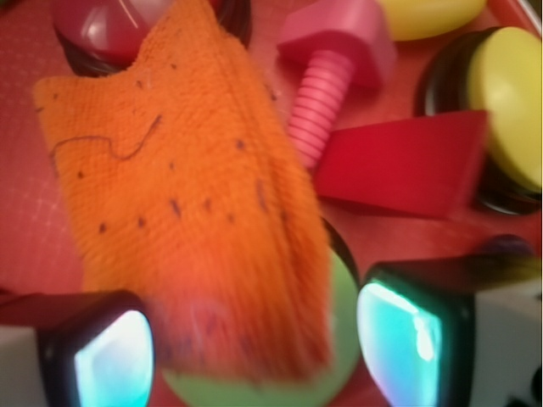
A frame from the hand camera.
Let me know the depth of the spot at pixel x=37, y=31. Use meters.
0.129 meters
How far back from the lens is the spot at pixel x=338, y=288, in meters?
0.092 meters
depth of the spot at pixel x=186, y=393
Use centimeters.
8.8 centimeters
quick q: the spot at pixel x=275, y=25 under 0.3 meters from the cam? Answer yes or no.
yes
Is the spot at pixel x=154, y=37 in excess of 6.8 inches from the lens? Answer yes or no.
no
